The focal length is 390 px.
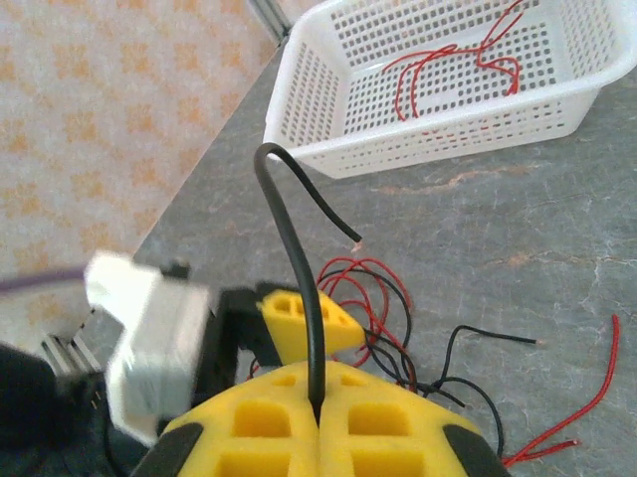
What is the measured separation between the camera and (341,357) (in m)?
0.392

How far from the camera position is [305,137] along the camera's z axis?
48.4cm

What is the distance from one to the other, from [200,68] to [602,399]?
750mm

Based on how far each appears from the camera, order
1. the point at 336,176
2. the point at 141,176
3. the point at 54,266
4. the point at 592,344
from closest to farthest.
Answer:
1. the point at 592,344
2. the point at 336,176
3. the point at 54,266
4. the point at 141,176

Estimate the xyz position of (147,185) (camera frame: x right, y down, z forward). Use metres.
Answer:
(-0.321, -0.092, 0.711)

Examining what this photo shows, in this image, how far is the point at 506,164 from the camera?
1.328ft

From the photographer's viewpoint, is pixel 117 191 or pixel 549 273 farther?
pixel 117 191

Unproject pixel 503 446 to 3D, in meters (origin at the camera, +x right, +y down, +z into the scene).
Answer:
(0.139, 0.162, 0.296)

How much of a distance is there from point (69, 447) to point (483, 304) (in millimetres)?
319

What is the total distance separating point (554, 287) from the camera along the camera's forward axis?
13.02 inches

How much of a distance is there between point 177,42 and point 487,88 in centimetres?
52.6

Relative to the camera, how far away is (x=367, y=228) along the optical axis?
451 mm

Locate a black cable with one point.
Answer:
[296, 249]

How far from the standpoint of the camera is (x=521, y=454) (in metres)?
0.287

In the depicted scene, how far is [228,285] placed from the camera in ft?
1.686

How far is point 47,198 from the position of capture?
601mm

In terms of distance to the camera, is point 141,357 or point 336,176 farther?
point 336,176

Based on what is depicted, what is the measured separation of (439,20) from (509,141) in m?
0.218

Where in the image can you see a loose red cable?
(594, 401)
